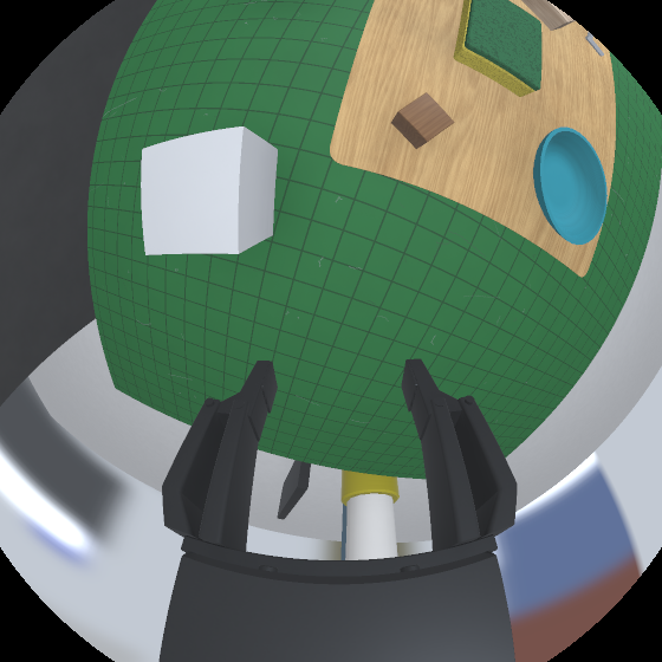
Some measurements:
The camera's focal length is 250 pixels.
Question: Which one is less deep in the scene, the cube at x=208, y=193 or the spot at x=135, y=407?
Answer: cube at x=208, y=193

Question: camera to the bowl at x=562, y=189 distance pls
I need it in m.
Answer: 0.107

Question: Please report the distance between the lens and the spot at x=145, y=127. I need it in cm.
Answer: 10.4

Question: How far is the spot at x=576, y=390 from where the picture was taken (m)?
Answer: 1.162

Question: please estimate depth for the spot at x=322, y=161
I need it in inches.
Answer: 5.0

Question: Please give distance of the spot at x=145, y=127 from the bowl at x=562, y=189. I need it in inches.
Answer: 12.9

